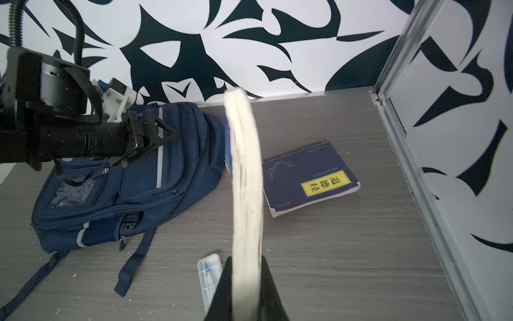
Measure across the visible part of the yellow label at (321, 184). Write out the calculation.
Actual size ≈ 9.1 cm
Opposite edges: (304, 190), (346, 176)
Size in the image = √((346 − 304)² + (190 − 176)²) = 44 px
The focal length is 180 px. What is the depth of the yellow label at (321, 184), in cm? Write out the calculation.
Distance from the camera = focal length × actual size ÷ size in the image = 180 × 9.1 ÷ 44 = 37.2 cm
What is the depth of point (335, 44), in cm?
44.5
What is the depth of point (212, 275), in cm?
33.8
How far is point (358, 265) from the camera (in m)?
0.31
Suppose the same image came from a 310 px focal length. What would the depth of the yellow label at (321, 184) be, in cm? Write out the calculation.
Distance from the camera = focal length × actual size ÷ size in the image = 310 × 9.1 ÷ 44 = 64.1 cm
